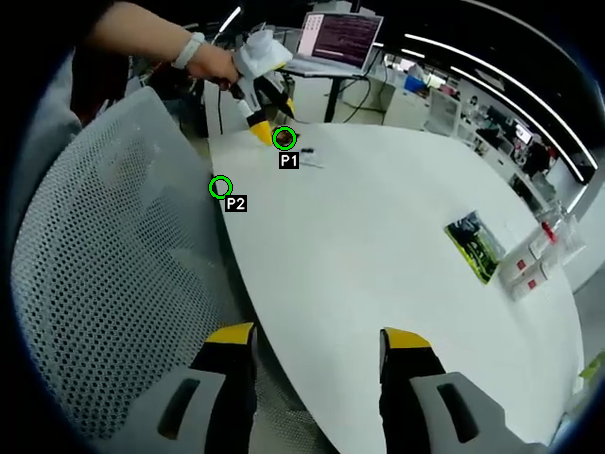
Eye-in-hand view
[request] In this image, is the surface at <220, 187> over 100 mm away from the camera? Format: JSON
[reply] {"estimate": true}
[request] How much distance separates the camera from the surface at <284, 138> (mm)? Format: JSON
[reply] {"estimate_mm": 350}
